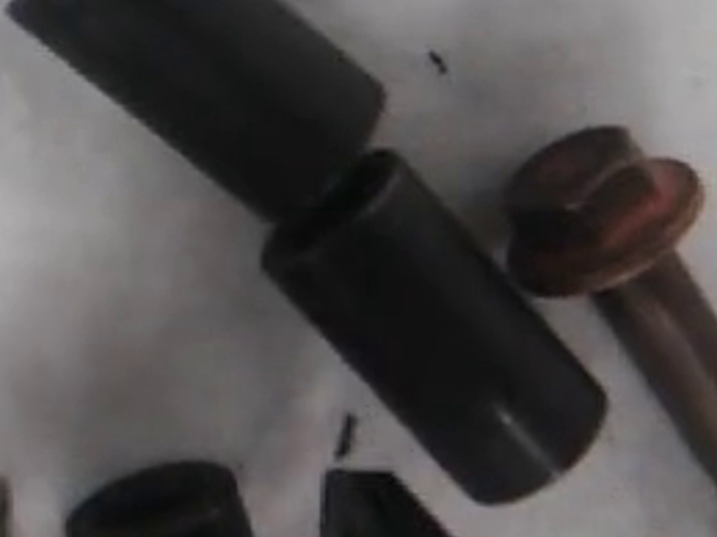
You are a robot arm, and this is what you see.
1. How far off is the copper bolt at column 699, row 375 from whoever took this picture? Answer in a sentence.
The copper bolt at column 699, row 375 sits about 6.2 inches away.
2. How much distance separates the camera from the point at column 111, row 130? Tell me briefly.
About 5.7 inches.
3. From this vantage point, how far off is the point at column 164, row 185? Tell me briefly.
Looks like 5.8 inches.
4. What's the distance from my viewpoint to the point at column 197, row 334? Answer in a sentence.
It's about 6.0 inches away.
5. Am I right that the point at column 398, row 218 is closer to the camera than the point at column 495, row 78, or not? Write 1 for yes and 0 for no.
1
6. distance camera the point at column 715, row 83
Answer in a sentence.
It's about 6.7 inches away.
